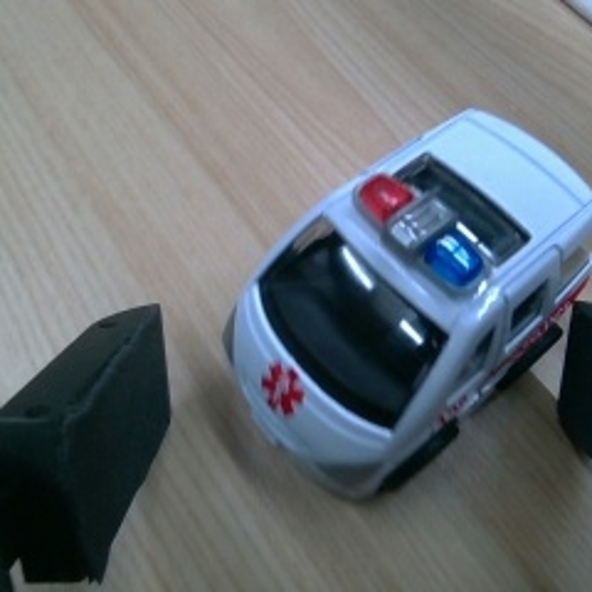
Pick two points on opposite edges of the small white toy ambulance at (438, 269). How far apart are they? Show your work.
Real span: about 7.0 cm
Edge pixels: (267, 433), (558, 156)
Span in pixels = sqrt((558 - 267)^2 + (433 - 156)^2) = 402 px
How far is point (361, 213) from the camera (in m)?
0.09
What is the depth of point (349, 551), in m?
0.10
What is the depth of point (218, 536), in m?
0.10
